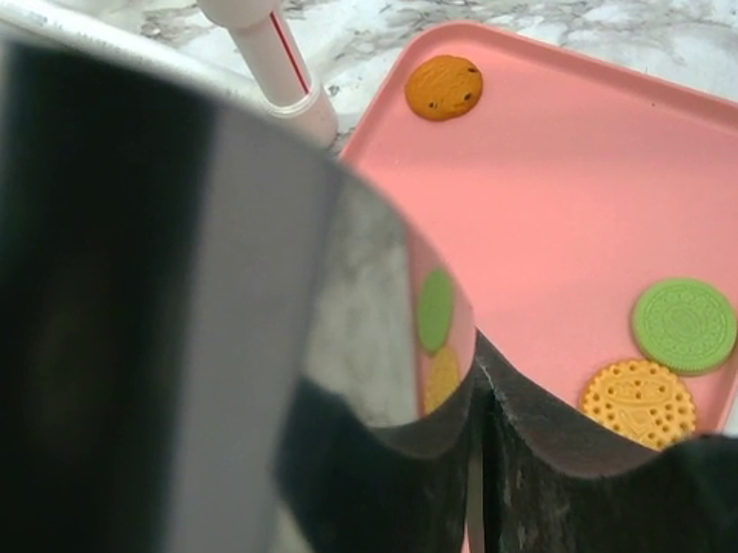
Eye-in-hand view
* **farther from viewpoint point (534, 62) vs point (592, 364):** Point (534, 62)
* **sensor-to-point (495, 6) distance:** 35.7 centimetres
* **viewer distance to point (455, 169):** 32.3 centimetres
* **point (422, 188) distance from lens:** 32.4 centimetres
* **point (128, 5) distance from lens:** 41.8 centimetres
